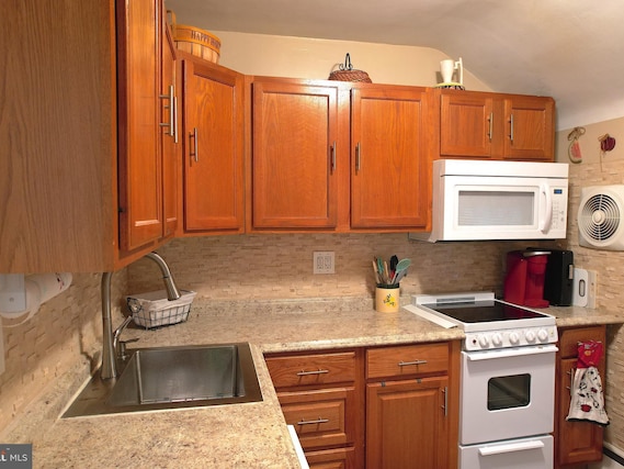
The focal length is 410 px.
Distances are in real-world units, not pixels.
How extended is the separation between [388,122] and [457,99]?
417 mm

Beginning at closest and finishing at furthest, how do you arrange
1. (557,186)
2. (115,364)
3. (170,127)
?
1. (170,127)
2. (115,364)
3. (557,186)

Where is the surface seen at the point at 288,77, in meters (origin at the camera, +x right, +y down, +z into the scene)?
(-0.12, -0.83, 2.15)

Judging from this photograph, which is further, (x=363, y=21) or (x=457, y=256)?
(x=457, y=256)

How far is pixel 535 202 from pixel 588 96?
0.62 m

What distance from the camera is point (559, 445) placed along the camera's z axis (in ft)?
6.80

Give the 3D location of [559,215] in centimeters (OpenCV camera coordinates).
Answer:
(134, -10, 222)

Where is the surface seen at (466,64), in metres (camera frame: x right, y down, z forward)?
(0.91, -1.01, 2.42)

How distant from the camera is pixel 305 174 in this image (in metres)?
1.99

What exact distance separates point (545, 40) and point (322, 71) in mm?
1109

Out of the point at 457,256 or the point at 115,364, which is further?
the point at 457,256

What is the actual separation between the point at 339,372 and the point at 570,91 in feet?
6.31

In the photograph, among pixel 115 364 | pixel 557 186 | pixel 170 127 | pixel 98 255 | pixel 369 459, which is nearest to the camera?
pixel 98 255

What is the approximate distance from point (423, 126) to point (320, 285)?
102 centimetres

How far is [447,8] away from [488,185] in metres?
0.88

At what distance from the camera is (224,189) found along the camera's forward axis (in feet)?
6.13

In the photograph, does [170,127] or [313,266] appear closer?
[170,127]

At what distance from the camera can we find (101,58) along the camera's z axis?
669 millimetres

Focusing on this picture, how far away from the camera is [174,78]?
1.63 m

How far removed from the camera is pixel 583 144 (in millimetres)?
2291

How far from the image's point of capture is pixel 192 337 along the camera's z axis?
1.78m

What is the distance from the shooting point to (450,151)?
2.15 metres

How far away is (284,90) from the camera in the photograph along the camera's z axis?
1945mm
